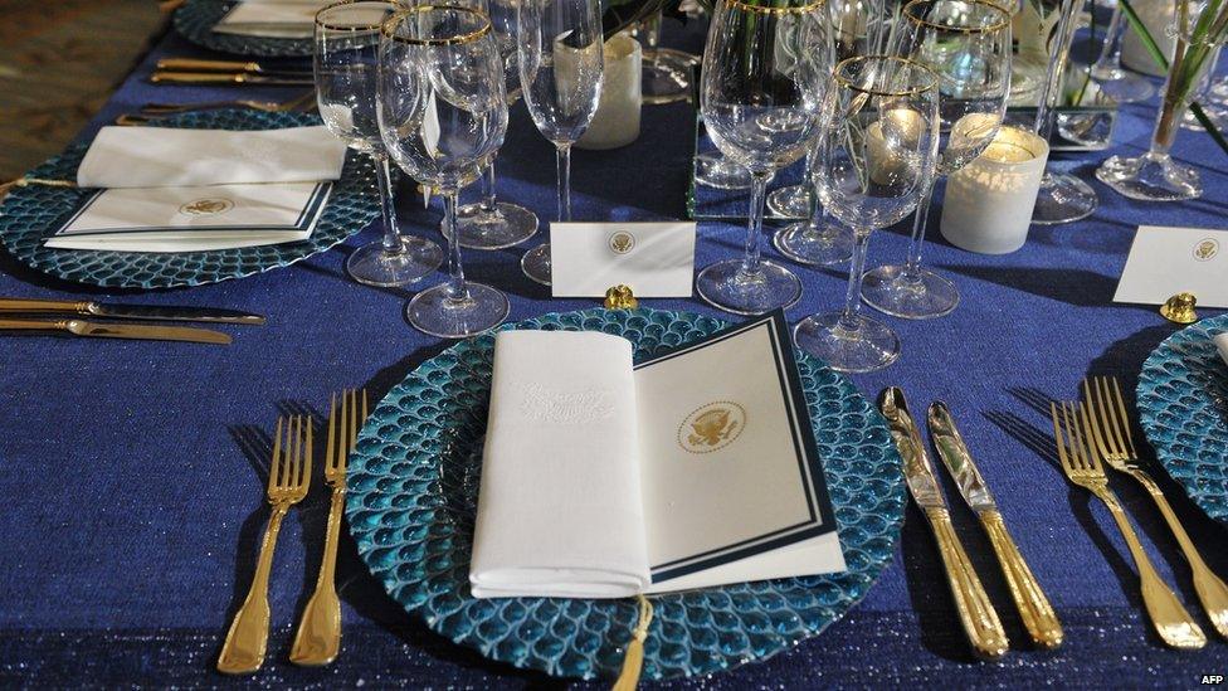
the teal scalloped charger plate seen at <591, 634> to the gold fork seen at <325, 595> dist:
16.0 cm.
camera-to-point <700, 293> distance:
121.0 cm.
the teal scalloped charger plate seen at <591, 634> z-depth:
86.6 cm.
